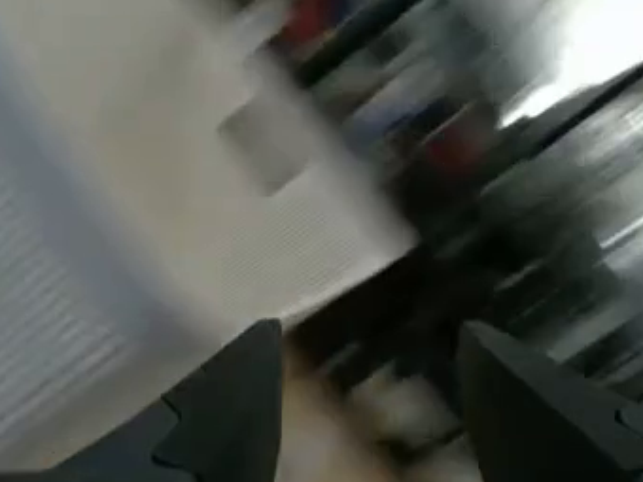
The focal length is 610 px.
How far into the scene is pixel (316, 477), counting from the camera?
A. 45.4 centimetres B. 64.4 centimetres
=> A
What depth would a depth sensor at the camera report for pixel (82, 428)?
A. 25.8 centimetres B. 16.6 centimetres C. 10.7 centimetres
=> B
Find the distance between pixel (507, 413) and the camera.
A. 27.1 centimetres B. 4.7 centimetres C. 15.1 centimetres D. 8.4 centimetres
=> D
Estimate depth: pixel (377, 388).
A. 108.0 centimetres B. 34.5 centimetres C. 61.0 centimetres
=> C
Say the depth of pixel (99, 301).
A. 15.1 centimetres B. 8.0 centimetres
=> A
